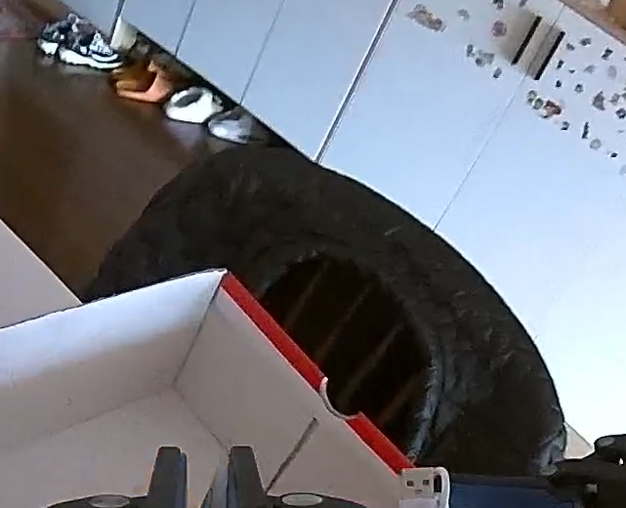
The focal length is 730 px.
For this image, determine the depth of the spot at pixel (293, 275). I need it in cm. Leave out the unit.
82.5
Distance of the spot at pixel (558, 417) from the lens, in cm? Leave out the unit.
66.4
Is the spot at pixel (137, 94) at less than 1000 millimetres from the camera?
nope
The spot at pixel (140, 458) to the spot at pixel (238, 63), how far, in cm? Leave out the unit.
203.7
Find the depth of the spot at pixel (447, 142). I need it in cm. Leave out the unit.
196.2
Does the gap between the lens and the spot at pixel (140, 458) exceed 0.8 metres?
nope
